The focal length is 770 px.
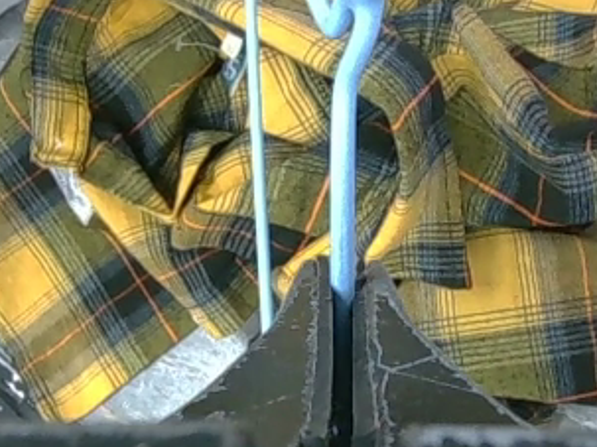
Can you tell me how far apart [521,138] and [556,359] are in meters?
0.128

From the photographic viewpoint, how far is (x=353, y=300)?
0.120 metres

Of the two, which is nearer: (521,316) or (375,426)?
(375,426)

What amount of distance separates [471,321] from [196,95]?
0.184 meters

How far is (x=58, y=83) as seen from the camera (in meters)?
0.393

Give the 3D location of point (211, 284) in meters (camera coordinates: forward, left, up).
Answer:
(0.424, 0.046, -0.033)

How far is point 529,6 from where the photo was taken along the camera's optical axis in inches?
16.32

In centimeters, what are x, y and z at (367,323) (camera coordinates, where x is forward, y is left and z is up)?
(10.9, -1.0, -1.4)

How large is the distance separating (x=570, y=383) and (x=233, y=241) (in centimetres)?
18.0

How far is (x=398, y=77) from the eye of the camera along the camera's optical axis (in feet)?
0.957

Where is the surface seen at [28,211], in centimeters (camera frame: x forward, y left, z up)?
(51.3, 17.5, 0.8)

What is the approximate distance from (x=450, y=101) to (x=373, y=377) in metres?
0.284

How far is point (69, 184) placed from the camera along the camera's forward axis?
0.477 m

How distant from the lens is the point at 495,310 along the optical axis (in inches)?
14.86

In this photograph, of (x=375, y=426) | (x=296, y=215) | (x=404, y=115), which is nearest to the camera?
(x=375, y=426)

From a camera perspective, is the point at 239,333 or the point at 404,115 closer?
the point at 404,115

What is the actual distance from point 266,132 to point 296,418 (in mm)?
312

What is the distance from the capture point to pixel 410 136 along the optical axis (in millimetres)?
295

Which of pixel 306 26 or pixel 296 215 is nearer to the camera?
pixel 306 26

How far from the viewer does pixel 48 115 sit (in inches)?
15.41

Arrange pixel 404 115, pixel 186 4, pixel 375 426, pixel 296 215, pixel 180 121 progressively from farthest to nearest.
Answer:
1. pixel 180 121
2. pixel 296 215
3. pixel 186 4
4. pixel 404 115
5. pixel 375 426

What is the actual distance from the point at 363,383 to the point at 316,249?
28.6cm

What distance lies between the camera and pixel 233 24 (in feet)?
1.021
